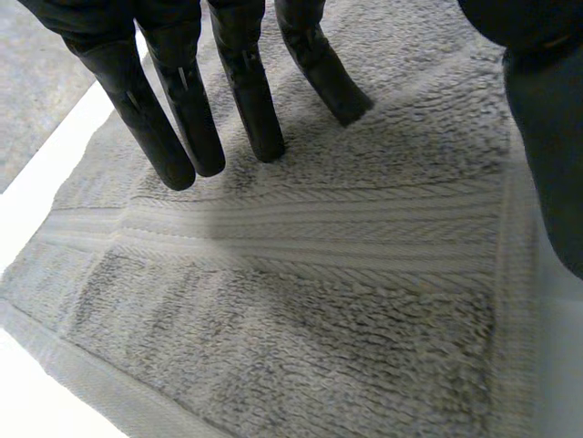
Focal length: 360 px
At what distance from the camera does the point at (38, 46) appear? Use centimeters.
60.3 centimeters
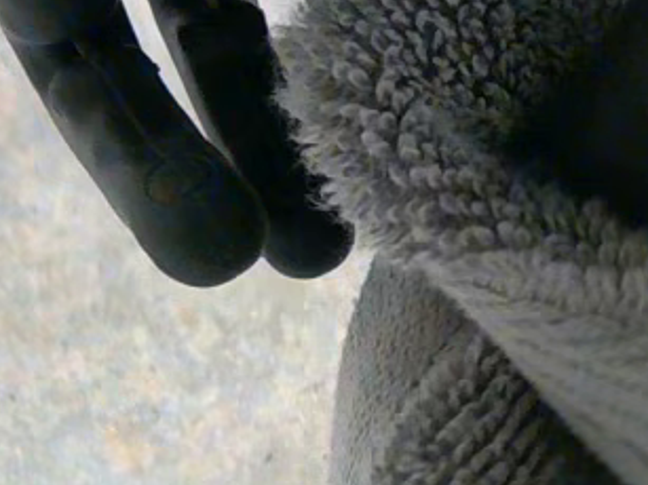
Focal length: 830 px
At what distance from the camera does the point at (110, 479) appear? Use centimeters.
66.1 centimeters
